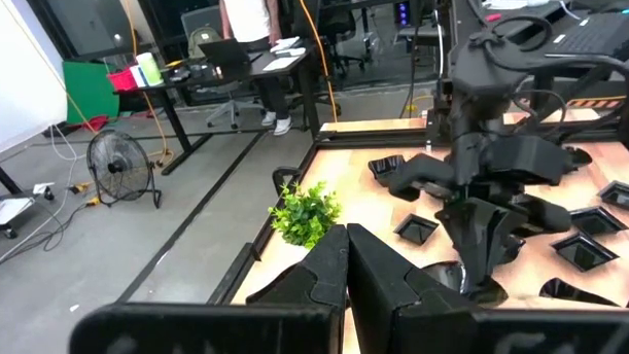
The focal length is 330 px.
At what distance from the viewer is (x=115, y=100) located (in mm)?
3598

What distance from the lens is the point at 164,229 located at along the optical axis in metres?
2.03

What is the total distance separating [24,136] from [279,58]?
3.22 m

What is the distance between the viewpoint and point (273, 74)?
195.5cm

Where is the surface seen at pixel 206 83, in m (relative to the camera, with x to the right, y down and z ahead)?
(-0.677, -0.583, 2.089)

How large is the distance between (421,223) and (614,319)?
2.058 ft

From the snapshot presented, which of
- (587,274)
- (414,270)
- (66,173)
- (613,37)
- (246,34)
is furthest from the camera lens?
(66,173)

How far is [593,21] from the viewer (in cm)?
104.6

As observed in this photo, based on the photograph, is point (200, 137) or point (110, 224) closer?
point (110, 224)

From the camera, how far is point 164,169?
8.847 feet

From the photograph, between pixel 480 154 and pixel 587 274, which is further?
pixel 587 274

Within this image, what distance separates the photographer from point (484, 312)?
0.04 meters

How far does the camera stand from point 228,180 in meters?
2.40

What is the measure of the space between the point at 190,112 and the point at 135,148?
5.276 feet

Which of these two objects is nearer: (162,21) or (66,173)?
(66,173)

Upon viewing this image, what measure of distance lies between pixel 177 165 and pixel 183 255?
1.17 m

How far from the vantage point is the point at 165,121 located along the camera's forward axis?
3.66 meters

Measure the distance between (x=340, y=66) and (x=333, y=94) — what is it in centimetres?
33.5

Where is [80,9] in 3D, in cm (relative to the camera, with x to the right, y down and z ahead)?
(-248.6, -177.9, 353.0)

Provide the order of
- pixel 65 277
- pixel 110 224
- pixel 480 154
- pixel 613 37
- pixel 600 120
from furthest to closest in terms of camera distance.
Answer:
pixel 110 224 > pixel 65 277 > pixel 613 37 > pixel 600 120 > pixel 480 154

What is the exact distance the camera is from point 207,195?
225.6 centimetres

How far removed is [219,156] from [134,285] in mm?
1301

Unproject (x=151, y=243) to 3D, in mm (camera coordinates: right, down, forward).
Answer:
(-958, 391, 1947)
